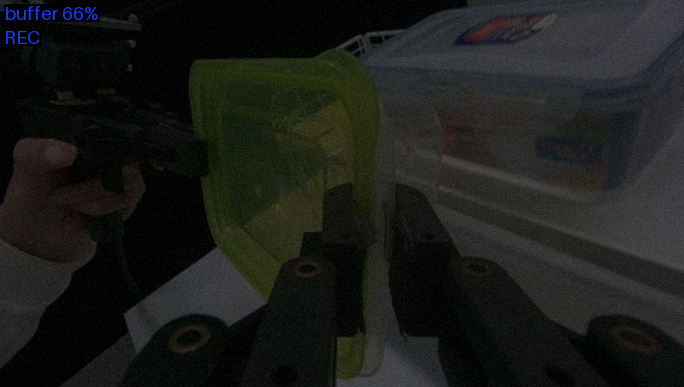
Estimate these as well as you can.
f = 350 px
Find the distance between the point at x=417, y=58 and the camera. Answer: approximately 23.7 cm
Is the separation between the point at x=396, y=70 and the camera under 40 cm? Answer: yes
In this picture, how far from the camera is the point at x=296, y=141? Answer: approximately 16.2 cm
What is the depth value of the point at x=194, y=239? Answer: approximately 118.9 cm
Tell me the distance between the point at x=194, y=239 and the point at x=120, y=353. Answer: approximately 50.5 cm
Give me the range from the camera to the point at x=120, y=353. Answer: approximately 123.3 cm
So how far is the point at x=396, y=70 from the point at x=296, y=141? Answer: approximately 10.9 cm
